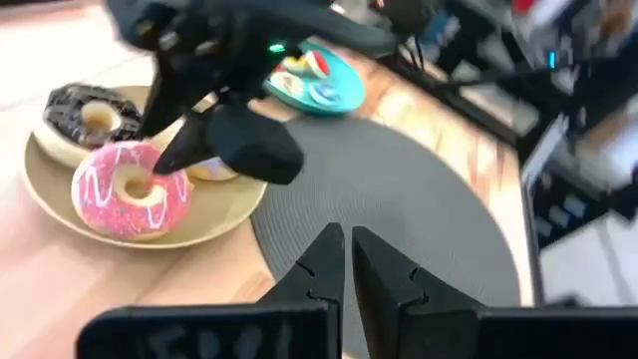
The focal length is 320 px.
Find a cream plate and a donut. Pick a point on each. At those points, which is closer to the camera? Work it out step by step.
Cream plate: pixel (226, 199), depth ~ 30.1 cm
Donut: pixel (132, 203), depth ~ 24.1 cm
Depths: 24.1 < 30.1
Closer to the camera: donut
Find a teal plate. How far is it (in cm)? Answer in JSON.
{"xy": [344, 80], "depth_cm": 53.7}
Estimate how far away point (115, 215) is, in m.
0.233
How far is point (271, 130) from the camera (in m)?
0.201
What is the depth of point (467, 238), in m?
0.437
